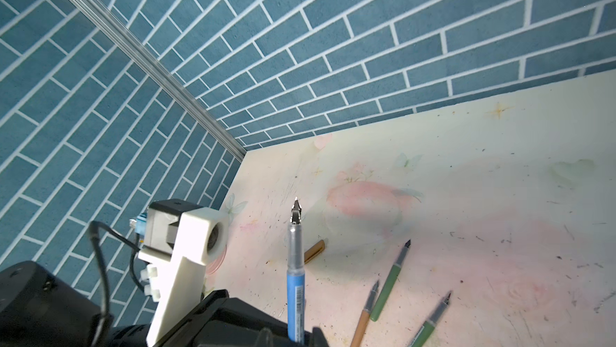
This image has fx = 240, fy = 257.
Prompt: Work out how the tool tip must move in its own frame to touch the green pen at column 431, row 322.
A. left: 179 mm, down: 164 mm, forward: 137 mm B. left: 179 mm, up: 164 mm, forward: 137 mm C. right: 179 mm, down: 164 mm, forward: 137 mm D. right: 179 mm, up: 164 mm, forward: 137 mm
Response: C.

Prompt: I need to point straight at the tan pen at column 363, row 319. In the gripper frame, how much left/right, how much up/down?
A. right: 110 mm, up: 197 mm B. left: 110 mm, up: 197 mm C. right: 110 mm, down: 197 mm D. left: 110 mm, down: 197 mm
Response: C.

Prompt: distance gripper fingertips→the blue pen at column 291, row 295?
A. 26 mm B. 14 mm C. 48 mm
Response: C.

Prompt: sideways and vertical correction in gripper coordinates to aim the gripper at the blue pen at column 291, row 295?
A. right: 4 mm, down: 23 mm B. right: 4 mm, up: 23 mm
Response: A.

